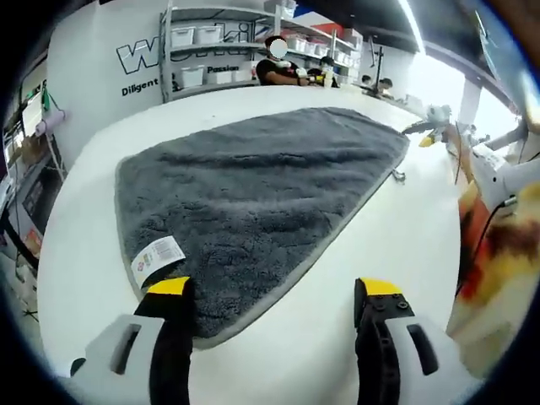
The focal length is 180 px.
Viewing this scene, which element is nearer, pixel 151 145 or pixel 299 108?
pixel 151 145

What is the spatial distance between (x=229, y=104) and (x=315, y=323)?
0.659 meters

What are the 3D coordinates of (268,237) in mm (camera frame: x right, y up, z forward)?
(-4, -31, 154)

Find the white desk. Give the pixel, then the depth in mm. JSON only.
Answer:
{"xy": [396, 236], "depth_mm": 158}

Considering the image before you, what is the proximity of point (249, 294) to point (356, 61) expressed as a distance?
5.326 meters

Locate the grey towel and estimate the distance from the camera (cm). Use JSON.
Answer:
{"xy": [253, 186], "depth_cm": 20.7}

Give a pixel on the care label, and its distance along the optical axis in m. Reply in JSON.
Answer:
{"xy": [157, 254], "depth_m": 0.132}

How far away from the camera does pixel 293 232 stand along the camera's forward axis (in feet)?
0.523

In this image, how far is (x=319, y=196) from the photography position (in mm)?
198

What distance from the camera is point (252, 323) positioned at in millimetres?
100

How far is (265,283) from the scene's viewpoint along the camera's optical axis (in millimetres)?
124

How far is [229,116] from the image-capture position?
436 millimetres

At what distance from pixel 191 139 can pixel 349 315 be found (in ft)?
1.152

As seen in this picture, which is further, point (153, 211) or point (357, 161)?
point (357, 161)

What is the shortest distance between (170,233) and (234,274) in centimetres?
7.8

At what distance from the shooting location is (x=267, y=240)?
5.96 inches

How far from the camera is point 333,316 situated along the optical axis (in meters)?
0.104

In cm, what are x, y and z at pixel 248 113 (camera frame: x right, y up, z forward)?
(-6.9, 24.7, 45.2)

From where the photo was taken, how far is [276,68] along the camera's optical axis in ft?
4.553

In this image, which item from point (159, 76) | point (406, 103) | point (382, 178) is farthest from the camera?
point (406, 103)
